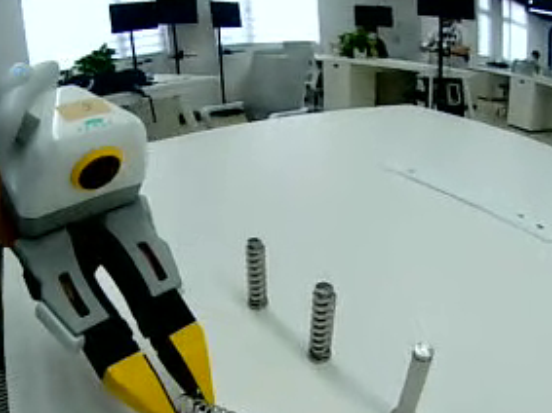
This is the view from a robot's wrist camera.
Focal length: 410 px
Camera distance of the spot at (8, 32)? (in inches) Answer in JSON.
Answer: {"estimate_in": 134.5}
What is the distance between the camera and the spot at (186, 240)? (in inches) Answer in JSON.
Answer: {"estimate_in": 17.6}
Tell me which of the spot at (77, 215) and the spot at (449, 332) is more distant from the lens. Answer in JSON.
Answer: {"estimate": "spot at (449, 332)"}
Checking: how far is the spot at (186, 240) from the spot at (439, 408)? (in inches) Answer in JSON.
Answer: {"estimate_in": 12.4}
The spot at (0, 172) and the spot at (106, 221): which is further from the camera? Answer in JSON.
Answer: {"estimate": "spot at (106, 221)"}
